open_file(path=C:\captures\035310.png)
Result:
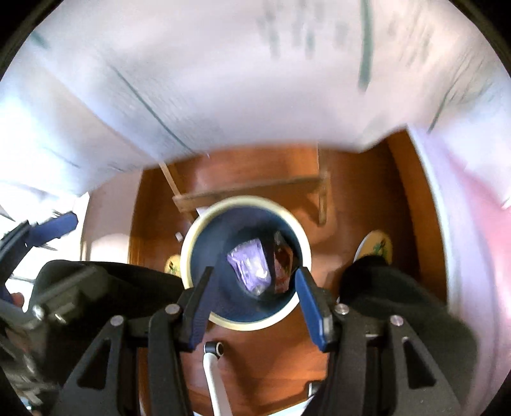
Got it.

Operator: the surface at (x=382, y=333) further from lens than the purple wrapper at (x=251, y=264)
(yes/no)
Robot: No
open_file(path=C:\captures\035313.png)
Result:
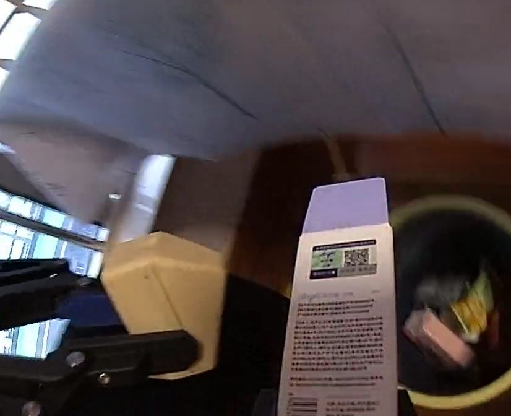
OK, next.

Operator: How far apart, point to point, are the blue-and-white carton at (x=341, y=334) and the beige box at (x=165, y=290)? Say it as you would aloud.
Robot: Seven centimetres
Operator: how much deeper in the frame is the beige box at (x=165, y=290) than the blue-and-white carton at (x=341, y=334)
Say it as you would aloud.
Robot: Three centimetres
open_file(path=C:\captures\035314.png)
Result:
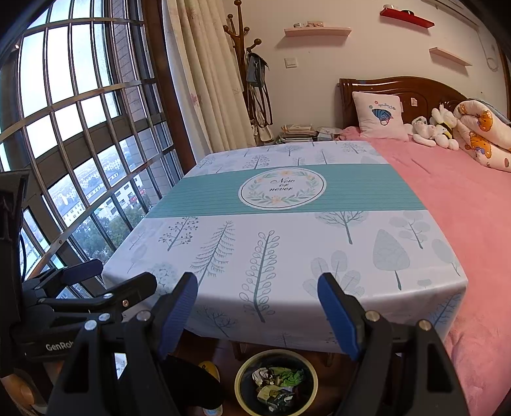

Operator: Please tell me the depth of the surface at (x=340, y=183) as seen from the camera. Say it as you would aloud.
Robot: Forty-two centimetres
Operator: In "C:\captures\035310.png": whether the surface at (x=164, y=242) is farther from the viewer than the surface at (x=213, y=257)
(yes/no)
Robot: Yes
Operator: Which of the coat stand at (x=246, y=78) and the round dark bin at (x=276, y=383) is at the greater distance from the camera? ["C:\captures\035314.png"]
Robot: The coat stand
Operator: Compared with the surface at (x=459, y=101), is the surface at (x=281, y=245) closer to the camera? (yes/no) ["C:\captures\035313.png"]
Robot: No
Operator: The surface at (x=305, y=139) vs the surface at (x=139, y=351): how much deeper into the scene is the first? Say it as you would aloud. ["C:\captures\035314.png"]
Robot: One hundred twenty-two centimetres
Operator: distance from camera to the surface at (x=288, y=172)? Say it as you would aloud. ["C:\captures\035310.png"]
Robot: Sixty-three centimetres
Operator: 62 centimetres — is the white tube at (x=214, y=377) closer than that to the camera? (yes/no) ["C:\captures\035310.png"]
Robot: Yes
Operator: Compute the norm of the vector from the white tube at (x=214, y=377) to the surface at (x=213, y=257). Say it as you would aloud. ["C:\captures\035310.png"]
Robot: Thirty-six centimetres
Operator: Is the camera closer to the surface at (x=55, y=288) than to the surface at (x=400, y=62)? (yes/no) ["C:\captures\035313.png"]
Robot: No
